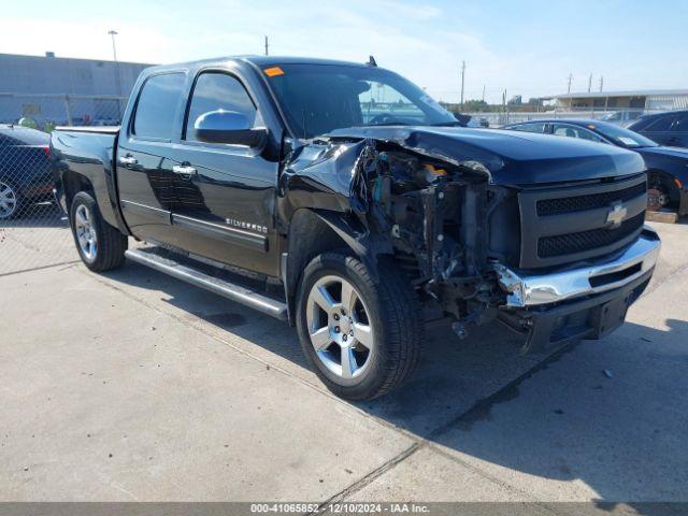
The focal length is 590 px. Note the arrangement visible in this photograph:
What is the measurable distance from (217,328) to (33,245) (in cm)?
445

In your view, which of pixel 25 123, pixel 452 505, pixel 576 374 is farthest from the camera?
pixel 25 123

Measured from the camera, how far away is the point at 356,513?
8.51 feet

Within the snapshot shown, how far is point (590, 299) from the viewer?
9.98ft

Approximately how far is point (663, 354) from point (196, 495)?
3317mm

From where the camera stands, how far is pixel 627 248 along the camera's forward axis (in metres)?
3.46

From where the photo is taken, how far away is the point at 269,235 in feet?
12.7

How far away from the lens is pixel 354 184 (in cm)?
307

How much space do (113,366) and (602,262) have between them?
3196 millimetres

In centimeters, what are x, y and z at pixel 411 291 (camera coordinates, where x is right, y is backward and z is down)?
(36, -313, 18)

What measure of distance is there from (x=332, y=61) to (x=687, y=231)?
20.0ft

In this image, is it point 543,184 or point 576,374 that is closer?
point 543,184

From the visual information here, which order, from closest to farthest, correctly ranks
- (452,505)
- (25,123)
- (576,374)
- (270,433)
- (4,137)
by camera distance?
1. (452,505)
2. (270,433)
3. (576,374)
4. (4,137)
5. (25,123)

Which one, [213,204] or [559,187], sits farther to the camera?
[213,204]

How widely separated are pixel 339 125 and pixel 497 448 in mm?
2236

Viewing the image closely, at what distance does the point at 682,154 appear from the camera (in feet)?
28.8

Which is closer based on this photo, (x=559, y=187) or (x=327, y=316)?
(x=559, y=187)

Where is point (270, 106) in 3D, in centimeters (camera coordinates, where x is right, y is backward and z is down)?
(-48, -384, -98)

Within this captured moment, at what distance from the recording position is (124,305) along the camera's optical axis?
17.4 feet

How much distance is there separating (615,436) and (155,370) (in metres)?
2.86

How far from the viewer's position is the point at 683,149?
9.14 meters

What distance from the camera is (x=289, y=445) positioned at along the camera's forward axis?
3.09 metres

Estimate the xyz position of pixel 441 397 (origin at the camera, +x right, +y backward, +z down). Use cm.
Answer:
(59, -358, 85)
